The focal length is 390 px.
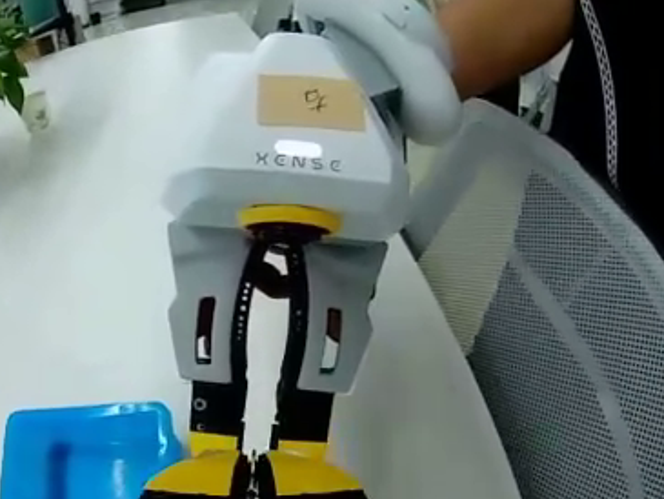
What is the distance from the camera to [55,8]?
1.099 m

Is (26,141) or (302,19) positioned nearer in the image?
(302,19)

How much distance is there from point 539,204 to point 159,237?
373mm

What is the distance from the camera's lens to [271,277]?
174 millimetres

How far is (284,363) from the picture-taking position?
0.152 m

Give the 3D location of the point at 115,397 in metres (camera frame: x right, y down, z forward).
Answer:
(-0.163, 0.115, 0.245)

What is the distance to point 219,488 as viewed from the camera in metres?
0.077

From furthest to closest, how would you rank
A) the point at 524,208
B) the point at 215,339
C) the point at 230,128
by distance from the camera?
the point at 524,208
the point at 215,339
the point at 230,128

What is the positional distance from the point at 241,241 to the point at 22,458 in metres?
0.216

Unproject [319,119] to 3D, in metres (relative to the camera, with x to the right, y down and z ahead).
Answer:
(-0.002, -0.030, 0.084)

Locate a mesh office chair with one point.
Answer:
(606, 368)

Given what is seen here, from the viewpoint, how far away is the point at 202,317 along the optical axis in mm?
141

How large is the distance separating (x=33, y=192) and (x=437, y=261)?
1.797 feet

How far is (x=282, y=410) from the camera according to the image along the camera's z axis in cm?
14.3

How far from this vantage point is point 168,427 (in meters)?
0.195

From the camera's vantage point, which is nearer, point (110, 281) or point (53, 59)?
point (110, 281)

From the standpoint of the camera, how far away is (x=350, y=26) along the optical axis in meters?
0.091

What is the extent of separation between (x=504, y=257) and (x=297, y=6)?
0.303m
